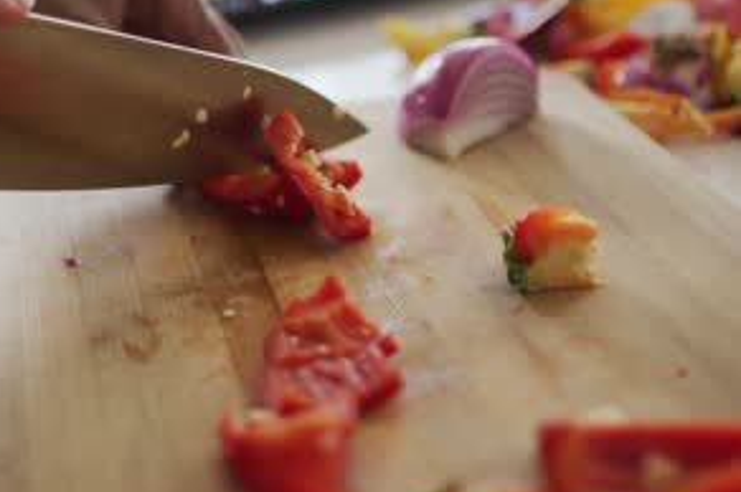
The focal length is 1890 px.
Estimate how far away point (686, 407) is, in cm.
58.7
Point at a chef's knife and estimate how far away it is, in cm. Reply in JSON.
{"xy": [46, 105], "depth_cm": 66.9}
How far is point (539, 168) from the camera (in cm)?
73.1
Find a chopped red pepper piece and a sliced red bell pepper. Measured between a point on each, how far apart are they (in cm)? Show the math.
Chopped red pepper piece: pixel (295, 186), depth ≈ 69.3 cm
Sliced red bell pepper: pixel (275, 191), depth ≈ 70.2 cm
Gap across the image ≈ 0.7 cm
Depth gap = 70.2 − 69.3 = 0.9 cm
Total distance = √(gap across the image² + depth gap²) = √(0.7² + 0.9²) = 1.1 cm
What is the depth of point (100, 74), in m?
0.667
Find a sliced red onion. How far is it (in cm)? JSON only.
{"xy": [468, 97], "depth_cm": 74.2}
